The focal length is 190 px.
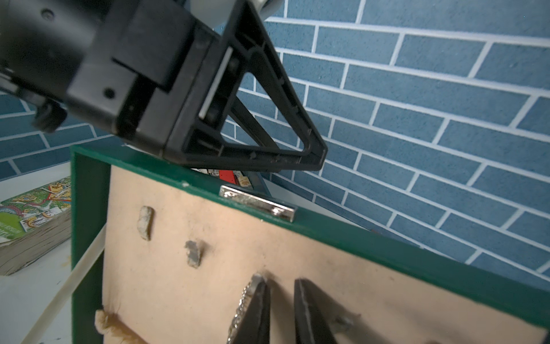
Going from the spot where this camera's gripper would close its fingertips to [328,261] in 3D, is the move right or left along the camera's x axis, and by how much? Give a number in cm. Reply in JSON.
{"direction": "right", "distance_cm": 2.1}

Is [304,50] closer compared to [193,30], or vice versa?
[193,30]

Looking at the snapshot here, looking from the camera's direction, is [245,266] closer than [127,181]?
Yes

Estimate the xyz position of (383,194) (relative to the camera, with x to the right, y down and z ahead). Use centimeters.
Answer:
(19.6, 2.7, 35.7)

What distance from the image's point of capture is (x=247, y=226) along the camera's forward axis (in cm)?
9.7

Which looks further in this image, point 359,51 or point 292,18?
point 292,18

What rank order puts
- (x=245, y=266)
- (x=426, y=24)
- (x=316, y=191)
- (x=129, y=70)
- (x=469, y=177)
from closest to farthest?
1. (x=129, y=70)
2. (x=245, y=266)
3. (x=426, y=24)
4. (x=469, y=177)
5. (x=316, y=191)

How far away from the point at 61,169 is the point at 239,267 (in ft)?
1.864

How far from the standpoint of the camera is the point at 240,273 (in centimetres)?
10.4

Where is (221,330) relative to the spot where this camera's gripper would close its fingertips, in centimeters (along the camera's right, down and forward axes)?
(-3.5, 3.4, 2.0)

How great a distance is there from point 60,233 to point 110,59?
1.151 feet

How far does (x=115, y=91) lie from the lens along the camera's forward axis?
0.226 ft

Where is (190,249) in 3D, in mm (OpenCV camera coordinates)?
(-52, 39, 115)

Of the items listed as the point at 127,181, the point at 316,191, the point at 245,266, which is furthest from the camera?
the point at 316,191

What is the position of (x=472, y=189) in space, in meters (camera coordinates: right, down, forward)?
(0.284, 0.014, 0.281)

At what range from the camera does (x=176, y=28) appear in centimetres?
7.3

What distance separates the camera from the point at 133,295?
141mm

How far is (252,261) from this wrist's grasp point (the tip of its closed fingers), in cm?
1.8

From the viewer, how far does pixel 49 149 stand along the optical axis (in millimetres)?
466

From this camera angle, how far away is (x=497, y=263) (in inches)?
11.81

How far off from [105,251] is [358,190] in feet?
1.232

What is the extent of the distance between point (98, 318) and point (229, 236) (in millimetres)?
139

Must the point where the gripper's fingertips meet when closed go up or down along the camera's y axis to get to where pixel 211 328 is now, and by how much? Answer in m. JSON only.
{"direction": "down", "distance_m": 0.036}

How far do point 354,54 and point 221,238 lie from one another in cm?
32.1

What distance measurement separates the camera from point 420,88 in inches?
10.64

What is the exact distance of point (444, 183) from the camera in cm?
29.8

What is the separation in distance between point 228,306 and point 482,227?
385mm
